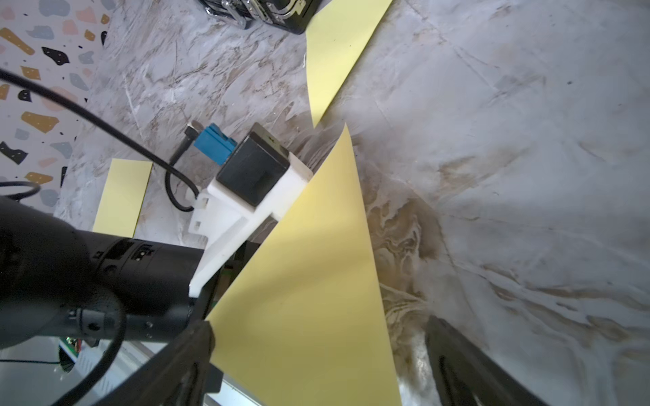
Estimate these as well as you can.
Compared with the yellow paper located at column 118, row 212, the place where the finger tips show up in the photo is lower.
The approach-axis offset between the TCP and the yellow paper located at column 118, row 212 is 0.270 metres.
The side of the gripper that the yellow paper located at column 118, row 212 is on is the left.
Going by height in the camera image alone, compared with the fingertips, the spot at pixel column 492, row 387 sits lower.
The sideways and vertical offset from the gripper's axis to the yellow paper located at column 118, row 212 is 0.343 metres to the left and 0.098 metres down.
